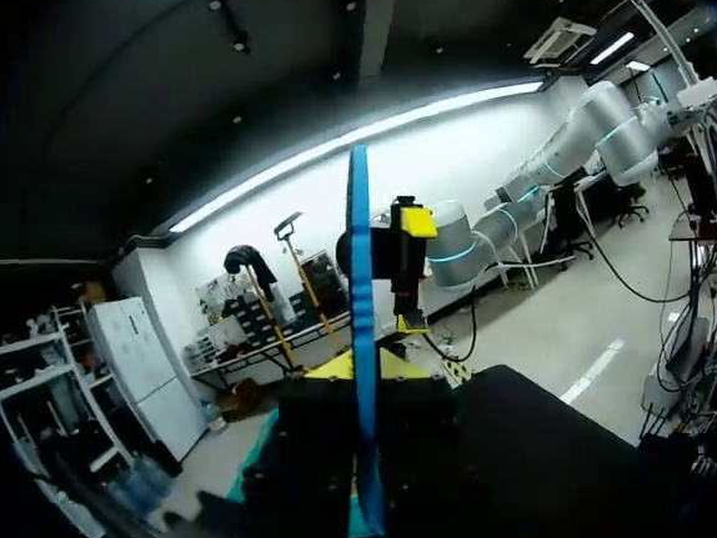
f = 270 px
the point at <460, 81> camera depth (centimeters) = 280
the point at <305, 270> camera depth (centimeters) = 277
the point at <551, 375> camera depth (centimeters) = 125
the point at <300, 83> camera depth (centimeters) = 257
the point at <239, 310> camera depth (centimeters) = 274
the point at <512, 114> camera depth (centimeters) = 306
